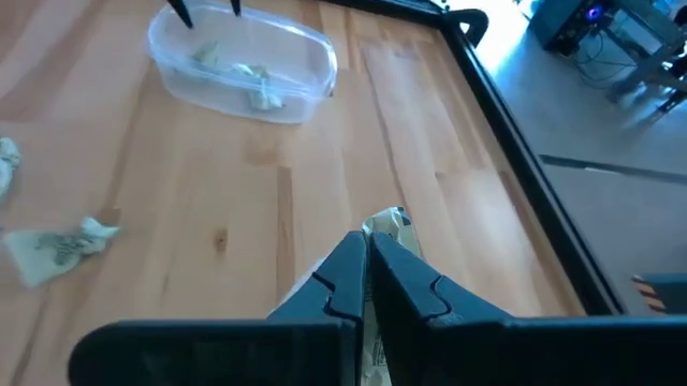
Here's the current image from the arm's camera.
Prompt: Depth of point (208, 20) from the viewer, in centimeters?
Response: approx. 29.7 cm

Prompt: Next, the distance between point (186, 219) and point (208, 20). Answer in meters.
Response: approx. 0.180 m

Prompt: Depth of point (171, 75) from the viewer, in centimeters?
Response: approx. 26.5 cm

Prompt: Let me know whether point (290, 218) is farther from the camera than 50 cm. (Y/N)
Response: N

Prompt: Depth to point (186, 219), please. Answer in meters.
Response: approx. 0.225 m

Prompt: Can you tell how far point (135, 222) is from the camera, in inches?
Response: approx. 8.4 in

